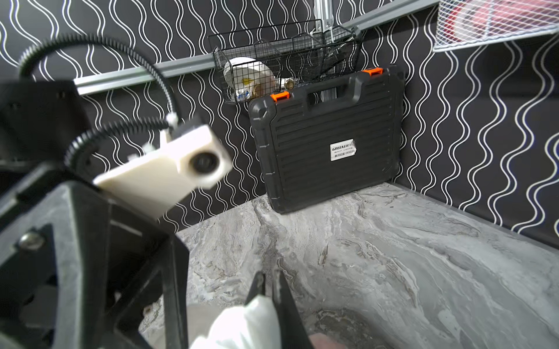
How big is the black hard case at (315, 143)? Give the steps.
True size ≈ 36.4 cm
Endpoints: (259, 158), (401, 121)
Size in the image = √((401 - 259)² + (158 - 121)²) = 147 px
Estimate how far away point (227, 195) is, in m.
0.654
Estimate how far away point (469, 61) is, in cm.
36.4
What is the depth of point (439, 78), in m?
0.412
